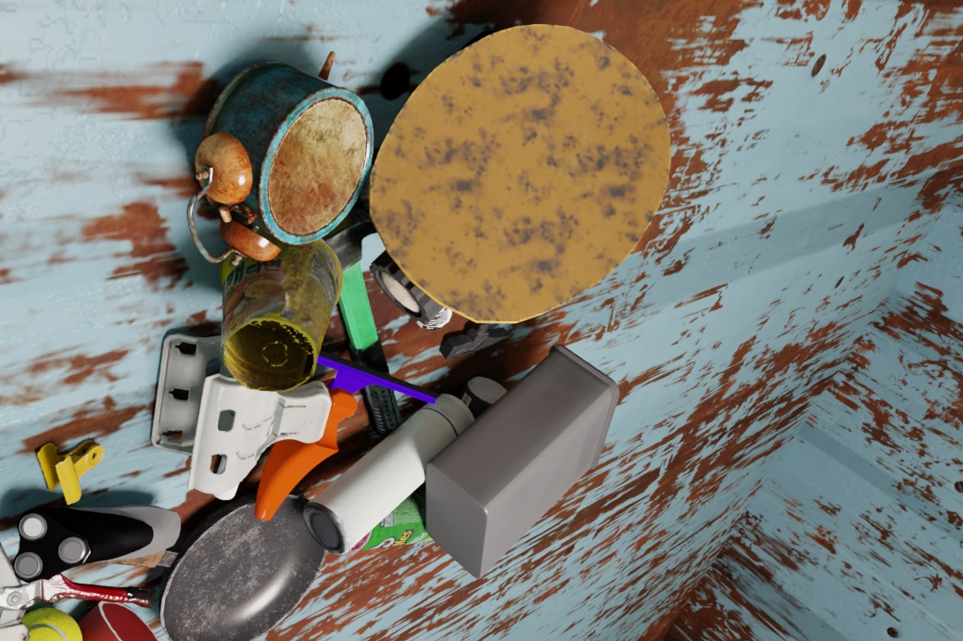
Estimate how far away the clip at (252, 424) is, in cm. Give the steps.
Edge pixels: (153, 416), (328, 415)
True size across the view ≈ 14.5 cm
Size in the image = √((328 − 153)² + (416 − 415)²) = 175 px
Focal length ≈ 850 px
Distance from the camera = focal length × true size ÷ size in the image = 850 × 14.5 ÷ 175 = 70.4 cm
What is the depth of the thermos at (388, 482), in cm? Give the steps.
Edge pixels: (315, 538), (465, 404)
True size across the view ≈ 22.3 cm
Size in the image = √((465 − 315)² + (538 − 404)²) = 201 px
Distance from the camera = focal length × true size ÷ size in the image = 850 × 22.3 ÷ 201 = 94.3 cm
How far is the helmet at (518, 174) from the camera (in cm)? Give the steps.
Edge pixels: (370, 174), (668, 174)
True size across the view ≈ 24.7 cm
Size in the image = 668 − 370 = 298 px
Distance from the camera = focal length × true size ÷ size in the image = 850 × 24.7 ÷ 298 = 70.5 cm
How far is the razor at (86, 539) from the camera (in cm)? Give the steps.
Edge pixels: (19, 547), (180, 518)
True size across the view ≈ 13.7 cm
Size in the image = √((180 − 19)² + (547 − 518)²) = 164 px
Distance from the camera = focal length × true size ÷ size in the image = 850 × 13.7 ÷ 164 = 71.0 cm
